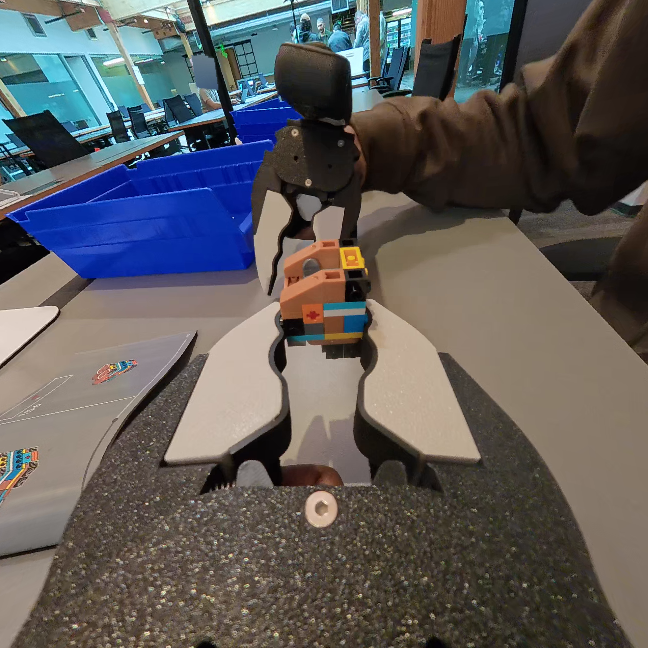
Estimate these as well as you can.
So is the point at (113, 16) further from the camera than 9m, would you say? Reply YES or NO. NO
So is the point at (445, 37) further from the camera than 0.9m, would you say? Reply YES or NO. YES
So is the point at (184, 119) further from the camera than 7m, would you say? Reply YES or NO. NO
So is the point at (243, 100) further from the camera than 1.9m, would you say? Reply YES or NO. YES
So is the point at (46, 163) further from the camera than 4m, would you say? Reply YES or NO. NO
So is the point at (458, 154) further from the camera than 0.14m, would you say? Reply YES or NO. YES
